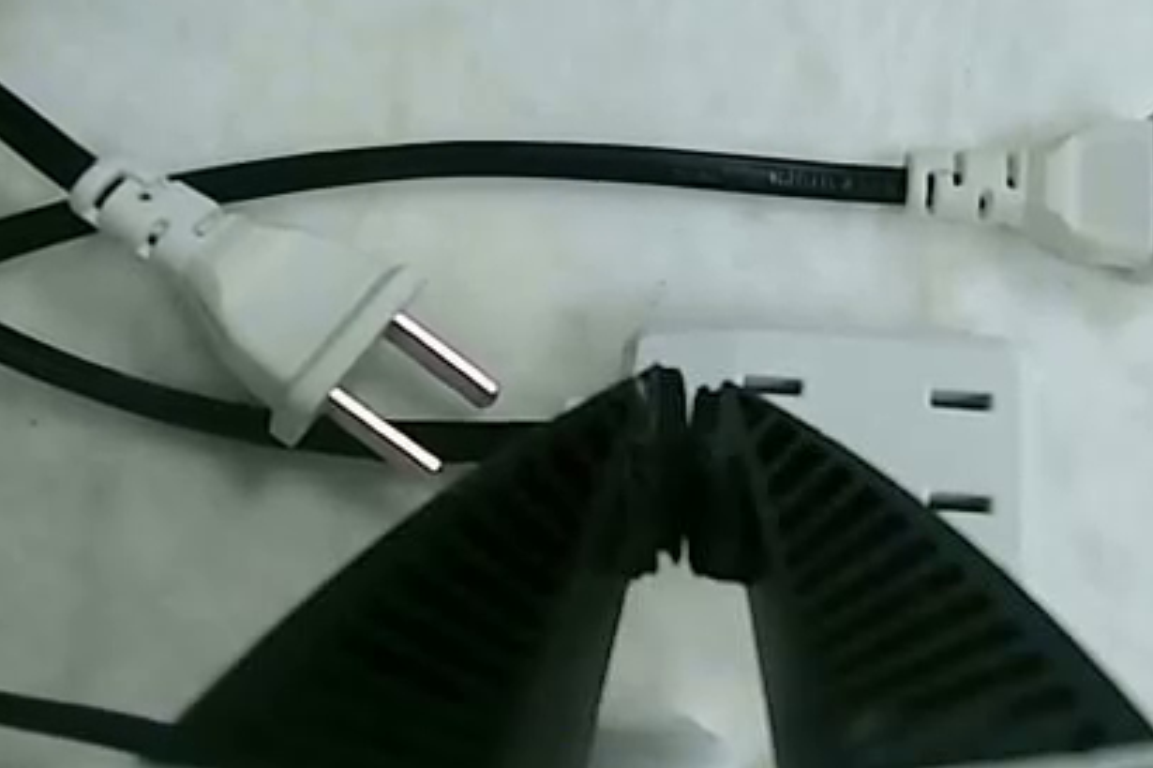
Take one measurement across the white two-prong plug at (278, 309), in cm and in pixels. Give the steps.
True span ≈ 1.9 cm
Edge pixels: (248, 390), (306, 234)
Apparent span = √((306 - 248)² + (390 - 234)²) = 166 px
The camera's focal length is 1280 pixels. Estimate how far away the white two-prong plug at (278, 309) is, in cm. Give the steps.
Distance = focal length · true span / apparent span = 1280 · 1.9 / 166 = 14.7 cm
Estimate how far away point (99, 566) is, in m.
0.152
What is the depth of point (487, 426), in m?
0.161
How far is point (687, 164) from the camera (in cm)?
17.4
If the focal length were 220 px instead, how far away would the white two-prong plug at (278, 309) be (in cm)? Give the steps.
Distance = focal length · true span / apparent span = 220 · 1.9 / 166 = 2.5 cm
